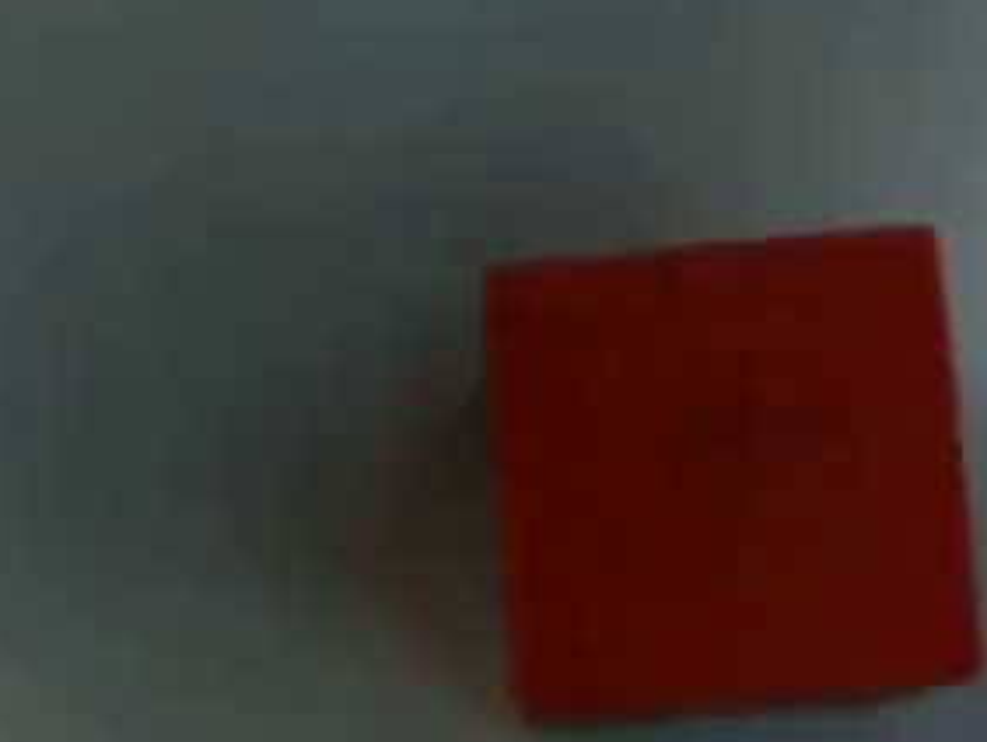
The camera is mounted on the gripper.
the red cube width: 1.9 inches.
